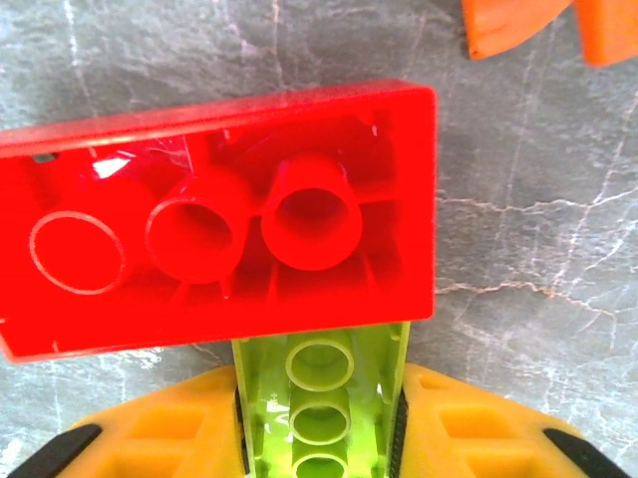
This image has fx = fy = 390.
Say the depth of the lime green brick near (319, 398). (Unit: millimetres) Return JSON.
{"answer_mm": 76}

is the spot at (610, 457) further away than 200 millimetres from cam
Return JSON.
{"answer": false}

the spot at (235, 176) or the spot at (561, 322) nearer to camera
Return JSON.
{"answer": "spot at (235, 176)"}

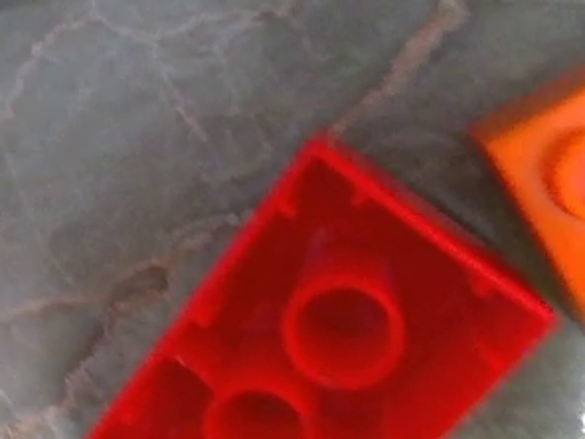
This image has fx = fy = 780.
Say the depth of the upside-down red oblong lego near (287, 402). (Unit: millimetres) Return JSON.
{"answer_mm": 94}

is the spot at (155, 287) further away than 250 millimetres from cam
Return JSON.
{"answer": false}

